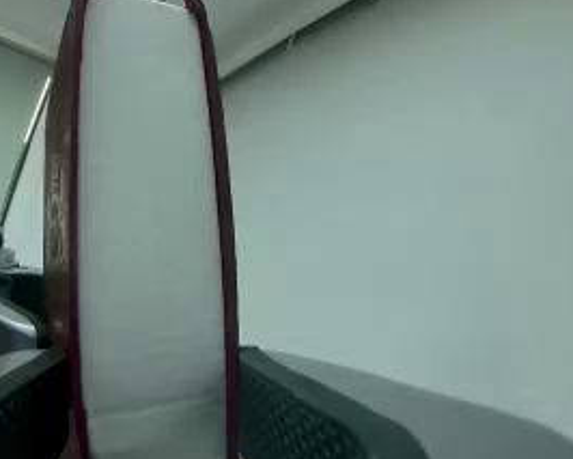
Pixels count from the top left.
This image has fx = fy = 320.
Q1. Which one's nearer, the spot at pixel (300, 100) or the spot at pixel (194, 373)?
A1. the spot at pixel (194, 373)

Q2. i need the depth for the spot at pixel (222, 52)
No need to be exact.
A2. ~1954 mm

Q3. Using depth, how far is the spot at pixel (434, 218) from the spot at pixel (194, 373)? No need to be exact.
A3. ~1266 mm

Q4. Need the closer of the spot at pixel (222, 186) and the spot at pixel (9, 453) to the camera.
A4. the spot at pixel (9, 453)

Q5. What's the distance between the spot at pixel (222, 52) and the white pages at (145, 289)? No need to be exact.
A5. ~2224 mm

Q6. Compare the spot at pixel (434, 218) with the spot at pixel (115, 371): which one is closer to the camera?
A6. the spot at pixel (115, 371)

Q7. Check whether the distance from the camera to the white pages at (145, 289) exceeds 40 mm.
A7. yes

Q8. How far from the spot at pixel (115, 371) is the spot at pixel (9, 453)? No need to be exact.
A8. ~38 mm

